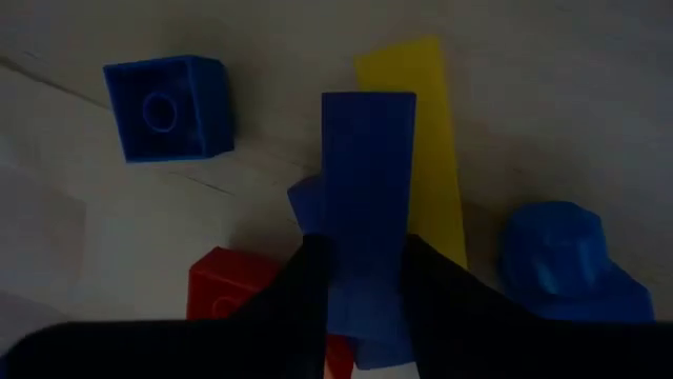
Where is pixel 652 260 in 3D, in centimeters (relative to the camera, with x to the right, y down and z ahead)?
(10.4, 2.2, 11.2)

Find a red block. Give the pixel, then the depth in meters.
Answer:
(226, 284), 0.121 meters

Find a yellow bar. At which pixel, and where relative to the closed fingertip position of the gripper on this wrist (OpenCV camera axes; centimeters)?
(433, 158), offset (2.0, -3.0, -0.3)

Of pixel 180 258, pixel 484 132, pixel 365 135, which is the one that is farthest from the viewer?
pixel 180 258

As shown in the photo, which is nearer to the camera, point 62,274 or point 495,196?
point 495,196

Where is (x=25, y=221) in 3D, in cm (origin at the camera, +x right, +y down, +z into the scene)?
(-15.2, 1.4, 16.4)

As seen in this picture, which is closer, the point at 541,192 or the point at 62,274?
the point at 541,192

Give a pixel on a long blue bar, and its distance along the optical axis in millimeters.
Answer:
(367, 200), 94 millimeters

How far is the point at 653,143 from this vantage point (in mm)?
103

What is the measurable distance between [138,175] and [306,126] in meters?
0.078

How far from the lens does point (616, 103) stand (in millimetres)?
102

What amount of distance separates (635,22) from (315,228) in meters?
0.111

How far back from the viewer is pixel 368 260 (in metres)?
0.099

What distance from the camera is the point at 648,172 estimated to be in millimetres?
105

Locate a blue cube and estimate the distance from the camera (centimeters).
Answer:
(168, 106), 11.6 centimeters

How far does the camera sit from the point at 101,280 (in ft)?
0.540

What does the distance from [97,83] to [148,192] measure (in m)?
0.047

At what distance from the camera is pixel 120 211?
15.1 cm

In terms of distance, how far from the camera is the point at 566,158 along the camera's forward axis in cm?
10.9

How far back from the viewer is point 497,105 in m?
0.109

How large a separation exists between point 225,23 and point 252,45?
1.2 centimetres
